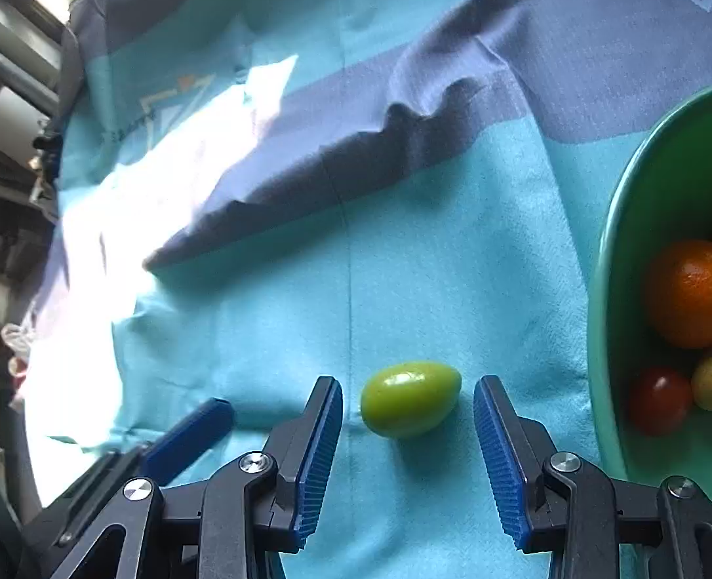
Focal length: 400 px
**Question:** Does the gap between the lens and the small green oval fruit at (x=410, y=407) exceed 30 centimetres?
**Answer:** No

**Question:** depth from camera for the spot at (x=625, y=328)
**Answer:** Roughly 12.3 centimetres from the viewpoint.

**Question:** What's the range from the camera to the spot at (x=499, y=391)?
**Answer:** Its depth is about 10.4 centimetres.

**Question:** Length of the straight line joining the spot at (x=689, y=357) and the small green oval fruit at (x=410, y=407)?
**Answer:** Just about 12.0 centimetres.

**Question:** Need depth of the spot at (x=689, y=357) from the camera.
**Answer:** 12.2 centimetres from the camera.

**Question:** How far from the spot at (x=499, y=391) is the spot at (x=625, y=328)?
**Answer:** It's about 6.2 centimetres.

